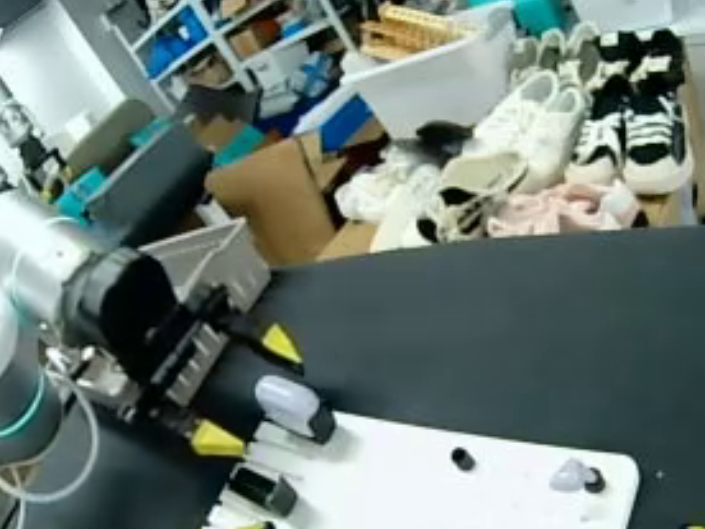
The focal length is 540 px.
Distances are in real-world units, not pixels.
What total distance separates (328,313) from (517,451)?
26.7cm

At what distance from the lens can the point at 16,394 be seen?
0.405 metres

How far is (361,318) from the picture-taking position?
479 millimetres

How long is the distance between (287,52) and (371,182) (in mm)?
2985

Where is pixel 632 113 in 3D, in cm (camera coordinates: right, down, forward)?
(44.7, -26.6, 78.6)

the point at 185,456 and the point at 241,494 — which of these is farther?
the point at 185,456

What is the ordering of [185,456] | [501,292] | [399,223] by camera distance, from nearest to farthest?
[501,292], [185,456], [399,223]

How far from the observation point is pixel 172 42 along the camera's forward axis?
4397 millimetres

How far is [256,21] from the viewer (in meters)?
3.833

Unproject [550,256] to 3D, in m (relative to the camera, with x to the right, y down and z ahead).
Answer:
(0.154, -0.008, 0.401)

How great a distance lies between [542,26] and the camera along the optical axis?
50.58 inches

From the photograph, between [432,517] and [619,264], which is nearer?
[432,517]

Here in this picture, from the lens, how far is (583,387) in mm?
295

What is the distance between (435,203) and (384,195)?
251mm

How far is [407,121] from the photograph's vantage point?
1.344 meters

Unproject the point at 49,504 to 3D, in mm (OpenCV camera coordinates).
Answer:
(-421, 289, 585)

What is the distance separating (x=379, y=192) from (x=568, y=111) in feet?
1.360

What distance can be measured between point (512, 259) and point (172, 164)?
1.325 meters

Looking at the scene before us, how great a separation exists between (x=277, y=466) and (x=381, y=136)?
6.149ft

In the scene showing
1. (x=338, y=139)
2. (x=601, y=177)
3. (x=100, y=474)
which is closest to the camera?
(x=100, y=474)

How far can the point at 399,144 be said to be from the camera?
1.175 metres

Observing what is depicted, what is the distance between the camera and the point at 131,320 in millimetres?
373

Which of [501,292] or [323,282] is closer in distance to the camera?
[501,292]
